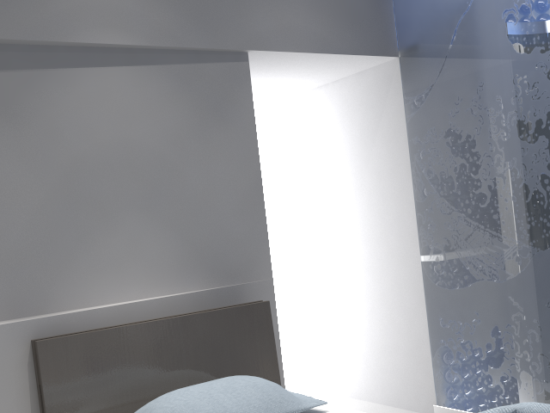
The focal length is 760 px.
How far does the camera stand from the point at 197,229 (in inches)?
138

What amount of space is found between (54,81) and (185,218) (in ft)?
2.65

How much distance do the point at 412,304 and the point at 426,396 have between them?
52 centimetres

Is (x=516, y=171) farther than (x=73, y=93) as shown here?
Yes

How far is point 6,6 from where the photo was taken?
307cm

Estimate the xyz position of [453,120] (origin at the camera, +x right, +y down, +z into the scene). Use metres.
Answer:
(0.91, -0.44, 3.87)

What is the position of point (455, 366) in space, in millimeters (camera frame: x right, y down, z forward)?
(959, 845, 3984)

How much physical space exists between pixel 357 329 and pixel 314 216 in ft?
2.66

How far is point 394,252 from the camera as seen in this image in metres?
4.38

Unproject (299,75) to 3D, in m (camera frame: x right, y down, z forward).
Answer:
(0.14, -0.75, 4.43)

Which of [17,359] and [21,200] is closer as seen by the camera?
[17,359]

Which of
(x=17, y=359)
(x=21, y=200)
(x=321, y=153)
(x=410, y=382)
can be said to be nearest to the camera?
(x=17, y=359)

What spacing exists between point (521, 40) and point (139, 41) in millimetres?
1715

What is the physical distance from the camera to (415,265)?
4227 millimetres

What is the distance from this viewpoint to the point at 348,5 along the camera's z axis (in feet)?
13.3

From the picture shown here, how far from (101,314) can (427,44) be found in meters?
2.16

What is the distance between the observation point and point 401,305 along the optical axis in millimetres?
4356

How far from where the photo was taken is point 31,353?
2936 mm

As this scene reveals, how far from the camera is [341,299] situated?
15.9 ft

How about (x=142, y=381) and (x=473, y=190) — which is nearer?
(x=142, y=381)

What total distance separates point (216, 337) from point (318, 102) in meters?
2.11

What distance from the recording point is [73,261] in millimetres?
3191

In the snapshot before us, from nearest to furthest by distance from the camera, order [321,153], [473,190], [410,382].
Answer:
[473,190], [410,382], [321,153]
